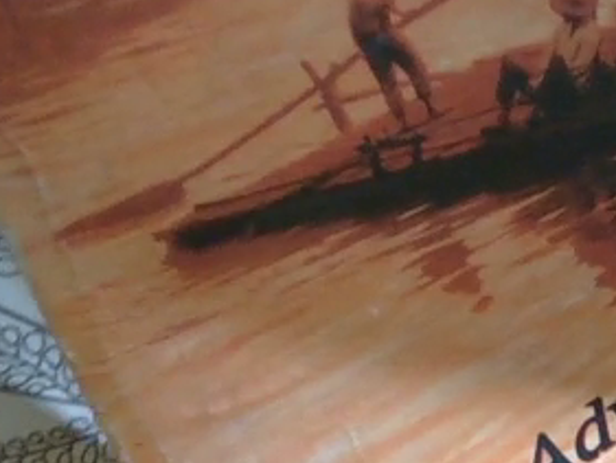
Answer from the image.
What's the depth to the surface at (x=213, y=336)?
72 millimeters

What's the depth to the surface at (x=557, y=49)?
75 millimeters

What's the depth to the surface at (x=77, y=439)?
93 millimeters

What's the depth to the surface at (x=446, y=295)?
79 millimeters

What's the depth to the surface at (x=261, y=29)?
65 millimeters

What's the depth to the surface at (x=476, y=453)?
87 millimeters

